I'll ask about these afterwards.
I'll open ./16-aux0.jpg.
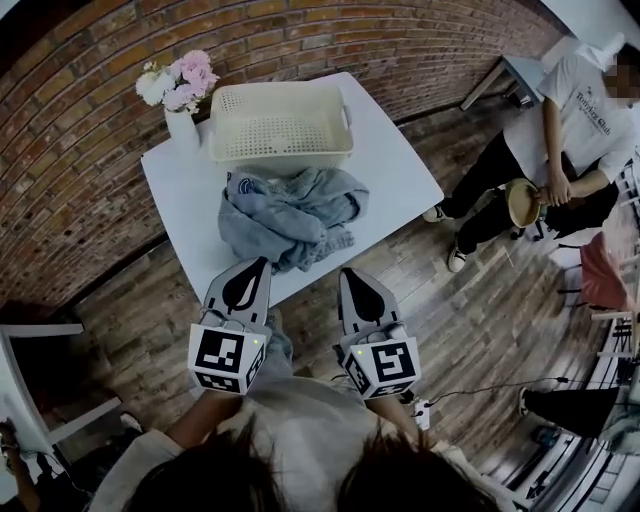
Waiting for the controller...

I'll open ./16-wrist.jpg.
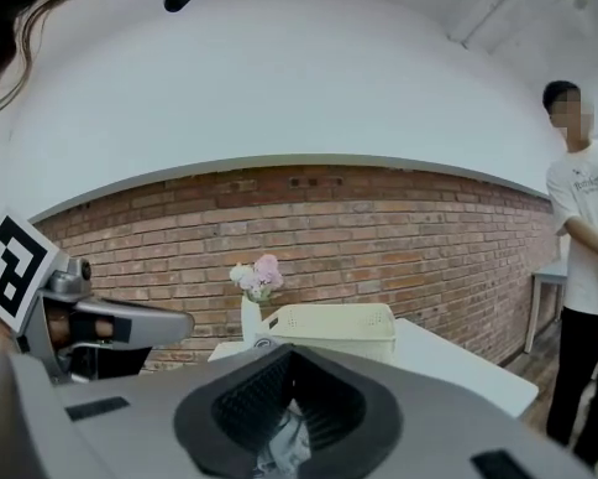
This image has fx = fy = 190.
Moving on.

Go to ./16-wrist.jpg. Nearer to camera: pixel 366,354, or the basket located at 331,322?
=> Pixel 366,354.
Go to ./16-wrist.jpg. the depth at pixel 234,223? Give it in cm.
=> Approx. 71.6 cm.
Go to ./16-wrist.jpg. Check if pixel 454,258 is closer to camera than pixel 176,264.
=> No.
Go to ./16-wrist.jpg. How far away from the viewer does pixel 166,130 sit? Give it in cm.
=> Approx. 56.3 cm.
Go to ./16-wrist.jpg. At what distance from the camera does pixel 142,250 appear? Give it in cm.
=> Approx. 66.5 cm.
